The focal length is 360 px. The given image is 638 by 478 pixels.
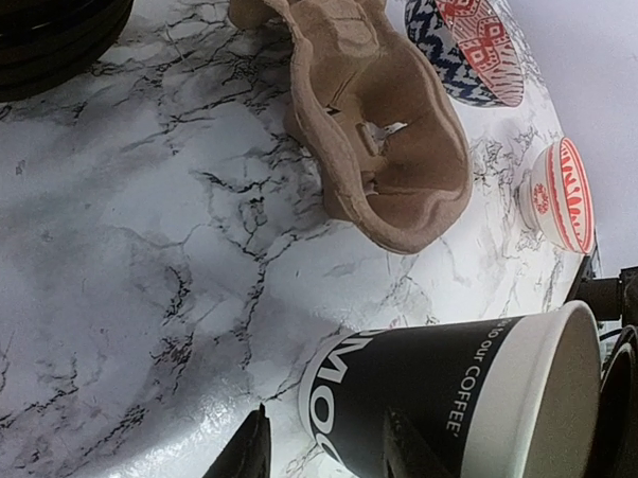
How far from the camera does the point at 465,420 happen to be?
0.247ft

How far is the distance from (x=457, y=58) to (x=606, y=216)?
0.578m

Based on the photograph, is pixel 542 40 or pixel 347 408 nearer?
pixel 347 408

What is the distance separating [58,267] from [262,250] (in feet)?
0.274

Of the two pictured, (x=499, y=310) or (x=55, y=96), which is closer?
(x=55, y=96)

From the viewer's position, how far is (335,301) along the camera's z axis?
0.170 m

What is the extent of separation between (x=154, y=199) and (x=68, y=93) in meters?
0.058

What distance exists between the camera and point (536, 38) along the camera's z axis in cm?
46.3

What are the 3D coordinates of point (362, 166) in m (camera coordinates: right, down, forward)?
(0.024, -0.039, 0.191)

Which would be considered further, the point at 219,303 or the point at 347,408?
the point at 219,303

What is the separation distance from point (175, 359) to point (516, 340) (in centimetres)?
11.6

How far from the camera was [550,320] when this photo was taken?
0.256 feet

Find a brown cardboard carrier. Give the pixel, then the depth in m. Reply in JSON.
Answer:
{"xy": [380, 138], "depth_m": 0.201}

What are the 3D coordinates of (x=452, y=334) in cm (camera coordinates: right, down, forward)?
(4.1, 2.9, 10.2)

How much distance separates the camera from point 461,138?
0.592 feet

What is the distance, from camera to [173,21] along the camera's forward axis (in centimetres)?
13.7

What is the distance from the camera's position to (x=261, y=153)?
15.7 cm

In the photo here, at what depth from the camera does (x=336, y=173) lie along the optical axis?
0.403 ft
